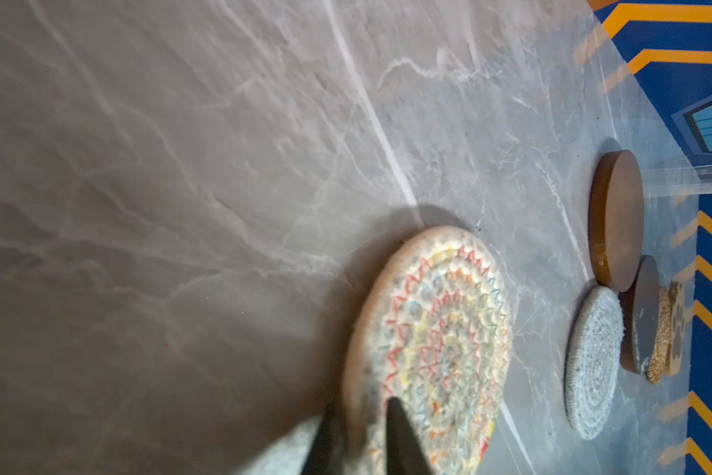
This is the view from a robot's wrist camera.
- approach-axis distance from the fingertips to the grey woven round near (x=592, y=369) (meters): 0.105
- in-plane offset from the gripper axis to the beige woven round near (x=429, y=353) (meters; count left and down as positive): (-0.024, -0.002)
- the grey woven round near (x=592, y=369) lateral displacement from the jaws (meters; count left as positive): -0.168
